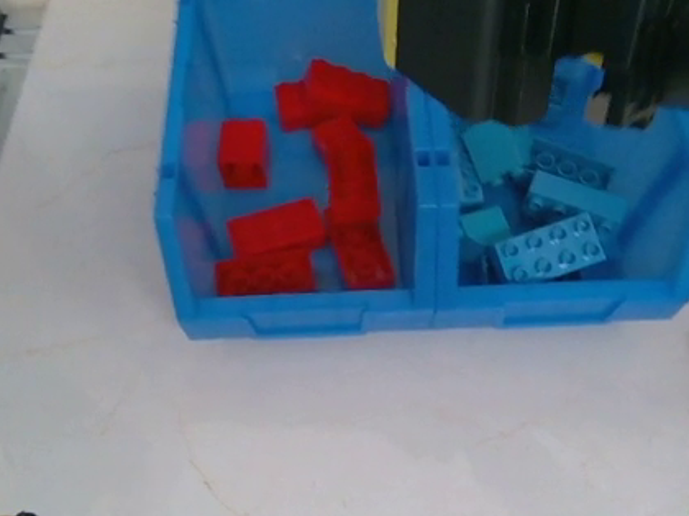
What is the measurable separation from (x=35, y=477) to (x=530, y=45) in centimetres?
37.4

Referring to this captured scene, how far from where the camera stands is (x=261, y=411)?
0.405 meters

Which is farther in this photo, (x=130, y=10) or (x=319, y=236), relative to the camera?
(x=130, y=10)

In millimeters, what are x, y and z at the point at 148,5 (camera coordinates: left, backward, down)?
(173, -588, -223)

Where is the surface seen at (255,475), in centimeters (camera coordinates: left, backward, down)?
(5.5, -38.5, 13.3)

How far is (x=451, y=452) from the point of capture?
38.7cm

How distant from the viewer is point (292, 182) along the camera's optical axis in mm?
486

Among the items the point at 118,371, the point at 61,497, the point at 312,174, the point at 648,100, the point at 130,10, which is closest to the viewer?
the point at 648,100

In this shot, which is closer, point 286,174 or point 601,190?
point 601,190

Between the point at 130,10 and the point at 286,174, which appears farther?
the point at 130,10

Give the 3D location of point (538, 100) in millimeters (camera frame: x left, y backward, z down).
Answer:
(-59, -200, -48)

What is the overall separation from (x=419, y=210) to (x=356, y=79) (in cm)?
18.6

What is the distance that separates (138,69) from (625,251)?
1.344 ft

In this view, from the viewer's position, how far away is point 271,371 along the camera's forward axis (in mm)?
418

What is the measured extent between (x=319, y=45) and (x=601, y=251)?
0.252 metres

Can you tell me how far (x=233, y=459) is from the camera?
391 mm

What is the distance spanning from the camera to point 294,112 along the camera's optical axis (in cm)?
49.3

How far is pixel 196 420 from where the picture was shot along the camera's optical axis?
0.404 meters

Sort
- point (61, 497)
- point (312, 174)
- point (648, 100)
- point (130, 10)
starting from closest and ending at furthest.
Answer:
1. point (648, 100)
2. point (61, 497)
3. point (312, 174)
4. point (130, 10)

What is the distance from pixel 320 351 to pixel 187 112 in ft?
0.560

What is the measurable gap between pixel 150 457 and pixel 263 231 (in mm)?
164

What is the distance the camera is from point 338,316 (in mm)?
387

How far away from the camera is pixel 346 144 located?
47.3cm
